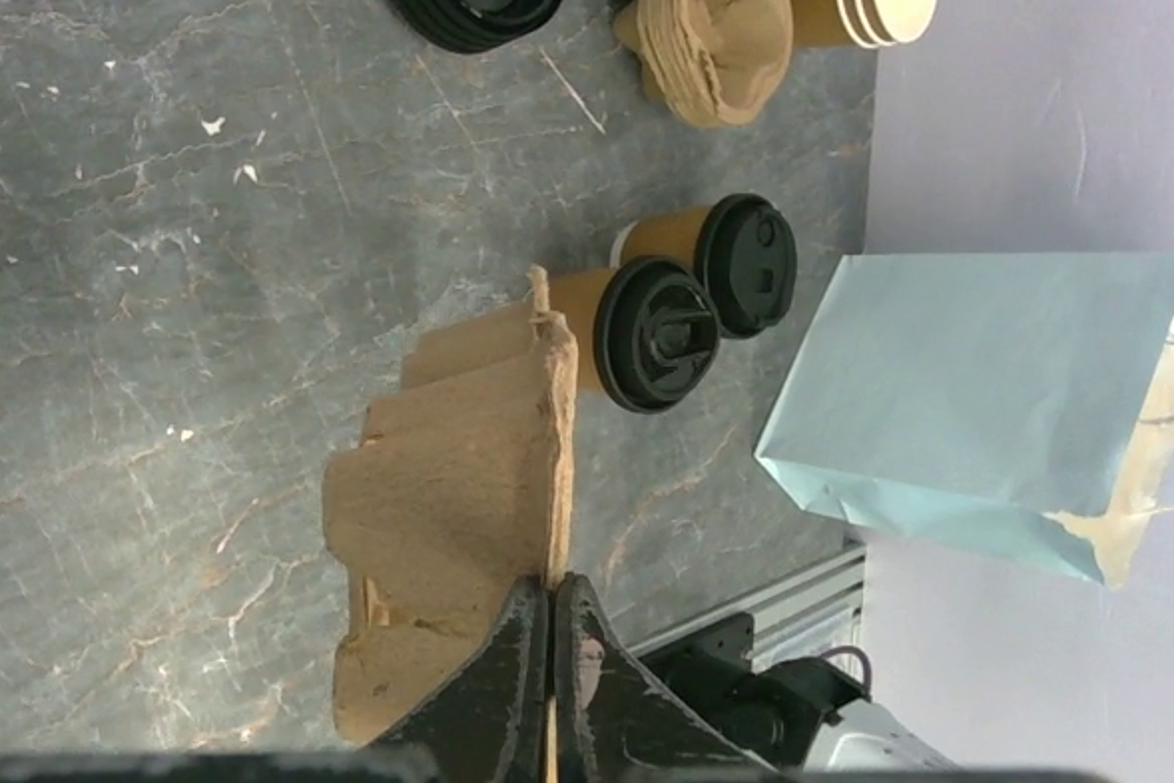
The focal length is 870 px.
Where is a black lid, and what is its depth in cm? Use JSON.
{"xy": [658, 327], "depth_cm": 47.3}
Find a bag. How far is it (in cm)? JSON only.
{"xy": [969, 429], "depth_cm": 62.6}
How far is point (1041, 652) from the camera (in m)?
0.793
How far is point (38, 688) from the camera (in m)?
0.386
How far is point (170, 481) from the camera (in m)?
0.410
